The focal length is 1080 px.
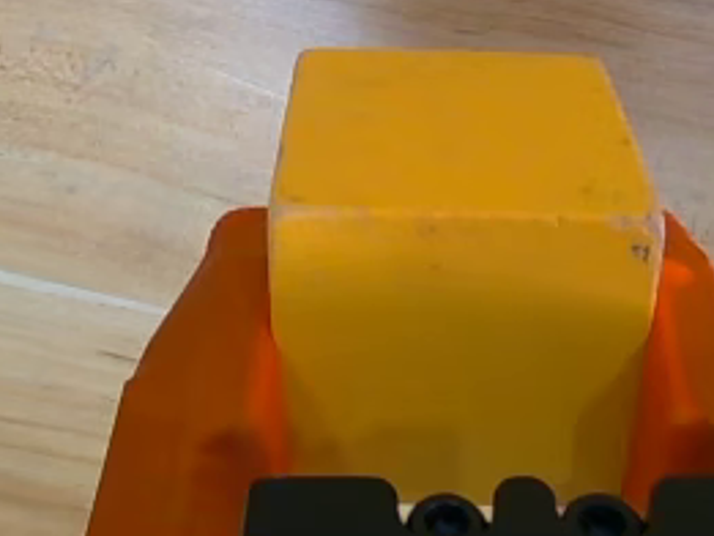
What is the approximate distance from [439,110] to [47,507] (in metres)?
0.18

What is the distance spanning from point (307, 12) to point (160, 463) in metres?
0.12

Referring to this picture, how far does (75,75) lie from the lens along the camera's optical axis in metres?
0.21

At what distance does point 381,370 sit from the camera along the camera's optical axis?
11.6cm

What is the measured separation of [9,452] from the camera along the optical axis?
0.845 feet

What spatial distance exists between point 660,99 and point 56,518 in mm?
172

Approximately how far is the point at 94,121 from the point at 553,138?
0.406 ft

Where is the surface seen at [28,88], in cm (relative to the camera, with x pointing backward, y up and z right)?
(-21.4, 3.6, -6.5)

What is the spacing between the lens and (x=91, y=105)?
0.21m

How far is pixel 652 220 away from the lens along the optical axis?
10.8 centimetres

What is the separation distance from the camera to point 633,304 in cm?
11.2

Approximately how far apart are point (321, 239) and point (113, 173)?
12.2 cm

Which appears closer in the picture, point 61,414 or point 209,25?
point 209,25

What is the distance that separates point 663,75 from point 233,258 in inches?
4.17

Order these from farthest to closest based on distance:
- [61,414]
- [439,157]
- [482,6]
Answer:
[61,414] > [482,6] > [439,157]

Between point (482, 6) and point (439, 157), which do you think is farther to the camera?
point (482, 6)

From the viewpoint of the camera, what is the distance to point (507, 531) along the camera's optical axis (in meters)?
0.08

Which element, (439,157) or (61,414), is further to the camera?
(61,414)

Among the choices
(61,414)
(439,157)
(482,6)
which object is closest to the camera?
(439,157)

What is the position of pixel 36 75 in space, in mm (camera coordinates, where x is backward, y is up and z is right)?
(-213, 38, -63)

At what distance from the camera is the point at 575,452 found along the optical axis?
0.400ft

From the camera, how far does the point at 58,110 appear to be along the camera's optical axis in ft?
0.71

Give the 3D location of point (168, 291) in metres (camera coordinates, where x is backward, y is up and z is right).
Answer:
(-0.232, -0.005, -0.040)
